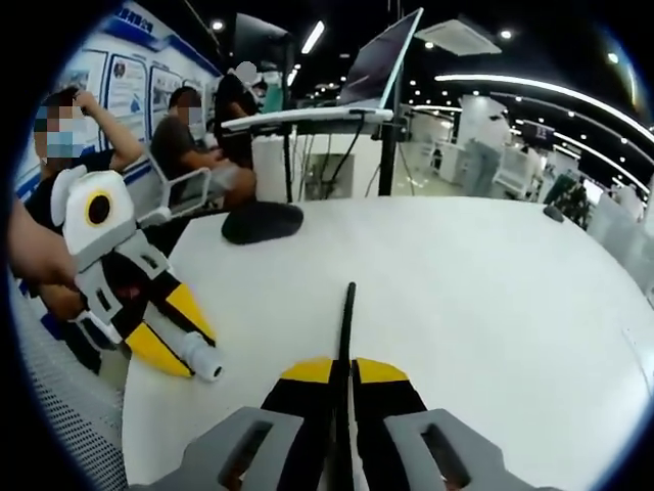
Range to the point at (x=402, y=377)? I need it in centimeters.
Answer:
About 7.9cm.
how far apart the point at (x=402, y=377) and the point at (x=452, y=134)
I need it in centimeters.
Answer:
Somewhere around 603.3cm.
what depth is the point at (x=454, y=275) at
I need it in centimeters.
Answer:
19.2cm, roughly.
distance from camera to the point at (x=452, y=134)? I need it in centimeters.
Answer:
Depth: 432.8cm.
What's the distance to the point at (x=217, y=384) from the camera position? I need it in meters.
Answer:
The camera is 0.100m from the point at (x=217, y=384).
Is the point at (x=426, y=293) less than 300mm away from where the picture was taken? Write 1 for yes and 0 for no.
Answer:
1
